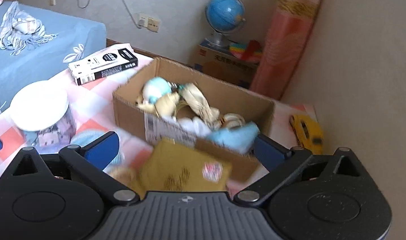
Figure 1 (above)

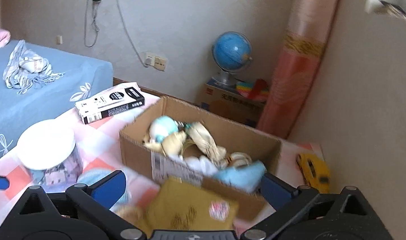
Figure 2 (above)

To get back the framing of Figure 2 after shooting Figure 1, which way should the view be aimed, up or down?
Up
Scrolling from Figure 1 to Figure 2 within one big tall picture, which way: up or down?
Up
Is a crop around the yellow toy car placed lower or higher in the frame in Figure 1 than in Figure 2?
Higher
